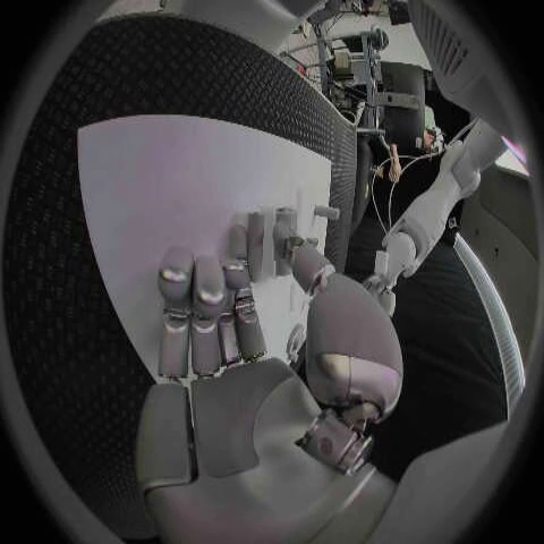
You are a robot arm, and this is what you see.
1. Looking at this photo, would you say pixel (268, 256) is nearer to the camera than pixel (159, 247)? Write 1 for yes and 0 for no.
0
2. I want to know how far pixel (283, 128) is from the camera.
15.5 cm
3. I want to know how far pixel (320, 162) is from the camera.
24.3 cm
